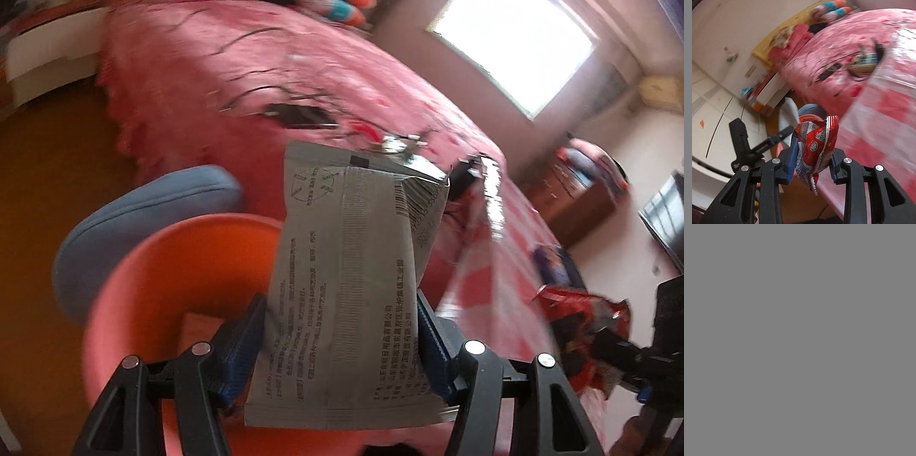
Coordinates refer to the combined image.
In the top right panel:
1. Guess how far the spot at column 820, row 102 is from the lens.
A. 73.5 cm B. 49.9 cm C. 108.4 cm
B
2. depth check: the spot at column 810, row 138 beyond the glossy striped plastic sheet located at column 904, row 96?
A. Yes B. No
B
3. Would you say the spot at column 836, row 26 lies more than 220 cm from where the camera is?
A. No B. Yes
A
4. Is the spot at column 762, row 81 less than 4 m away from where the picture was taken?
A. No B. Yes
B
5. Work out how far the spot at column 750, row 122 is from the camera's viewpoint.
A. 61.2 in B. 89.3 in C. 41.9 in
A
